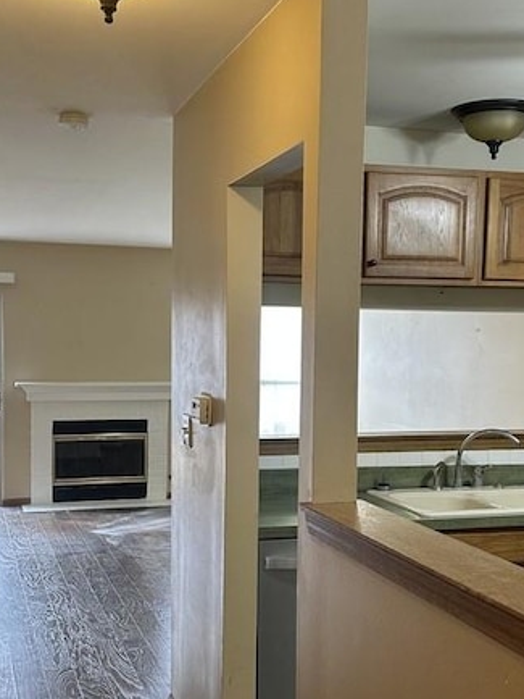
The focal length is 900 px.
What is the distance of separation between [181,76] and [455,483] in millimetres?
1946

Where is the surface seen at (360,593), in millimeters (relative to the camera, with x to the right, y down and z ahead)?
(212, 526, 1928)

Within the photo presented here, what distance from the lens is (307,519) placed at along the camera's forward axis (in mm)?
2246

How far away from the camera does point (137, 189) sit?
531 cm

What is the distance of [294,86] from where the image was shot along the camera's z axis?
7.91 feet

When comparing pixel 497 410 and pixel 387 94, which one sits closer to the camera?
pixel 387 94

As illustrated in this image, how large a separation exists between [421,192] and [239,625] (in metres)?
1.70

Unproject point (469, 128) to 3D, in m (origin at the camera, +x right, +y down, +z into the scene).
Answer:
(0.79, -0.83, 3.48)

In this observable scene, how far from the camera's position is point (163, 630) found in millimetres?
4686

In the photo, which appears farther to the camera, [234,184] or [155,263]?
[155,263]

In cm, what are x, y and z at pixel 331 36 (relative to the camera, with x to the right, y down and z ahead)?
(17, -75, 222)

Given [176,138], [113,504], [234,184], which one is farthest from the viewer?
[113,504]

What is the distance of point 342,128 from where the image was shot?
223 centimetres

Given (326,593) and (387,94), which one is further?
(387,94)

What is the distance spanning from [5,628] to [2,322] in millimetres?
4122

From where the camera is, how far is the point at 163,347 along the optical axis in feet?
29.3

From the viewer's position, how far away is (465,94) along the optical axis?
3315mm

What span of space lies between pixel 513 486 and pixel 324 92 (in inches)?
87.1

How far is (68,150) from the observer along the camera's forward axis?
4289 millimetres

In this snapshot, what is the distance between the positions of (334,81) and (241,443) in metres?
1.22

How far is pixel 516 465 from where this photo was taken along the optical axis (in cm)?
390

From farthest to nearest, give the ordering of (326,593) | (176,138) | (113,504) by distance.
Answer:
(113,504)
(176,138)
(326,593)

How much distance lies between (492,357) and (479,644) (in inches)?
104
